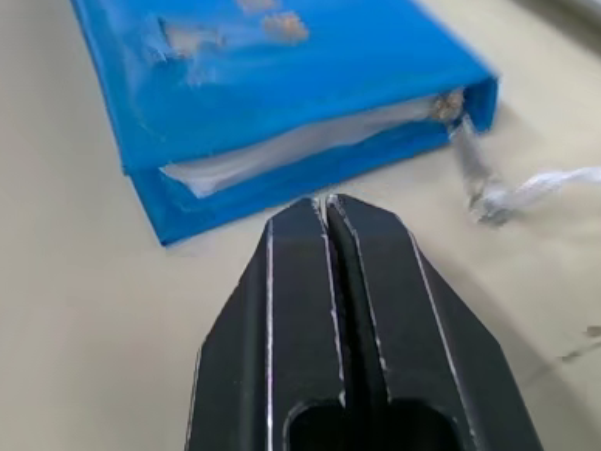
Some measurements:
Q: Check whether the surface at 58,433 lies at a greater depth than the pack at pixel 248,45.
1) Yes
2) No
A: 2
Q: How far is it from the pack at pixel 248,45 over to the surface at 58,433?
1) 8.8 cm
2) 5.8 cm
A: 1
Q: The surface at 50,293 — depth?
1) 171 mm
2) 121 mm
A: 2
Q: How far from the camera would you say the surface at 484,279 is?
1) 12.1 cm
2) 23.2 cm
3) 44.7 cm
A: 1
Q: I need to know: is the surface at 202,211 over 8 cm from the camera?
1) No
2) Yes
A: 2
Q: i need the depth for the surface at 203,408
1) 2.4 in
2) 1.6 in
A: 1
